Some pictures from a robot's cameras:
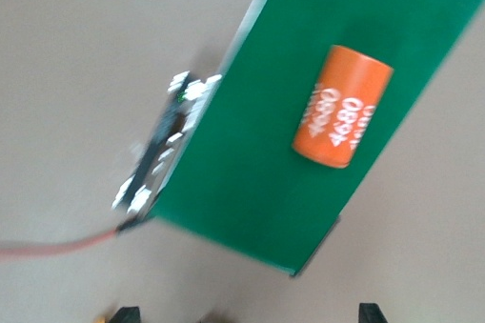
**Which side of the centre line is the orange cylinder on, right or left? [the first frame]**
right

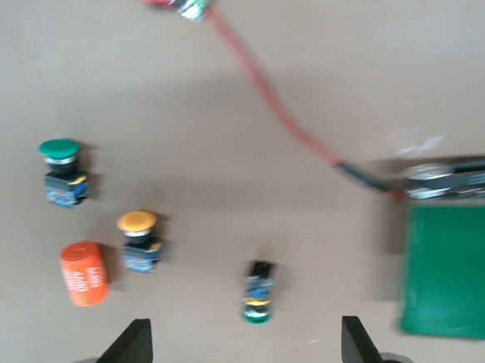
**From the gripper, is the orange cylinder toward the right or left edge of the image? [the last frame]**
left

